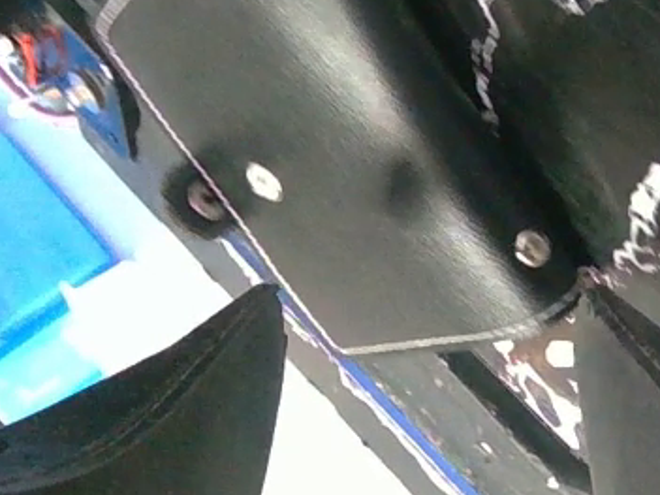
| the spot at (610,460) z-depth | 12 cm |
| the spot at (354,303) camera distance | 19 cm |
| farther from viewpoint the spot at (36,95) vs the spot at (258,183) | the spot at (36,95) |
| the spot at (36,95) → the spot at (360,302) length | 32 cm |
| depth reading for the spot at (397,183) | 16 cm |
| the spot at (414,390) observed depth | 29 cm |
| the spot at (360,302) depth from viewpoint | 19 cm |
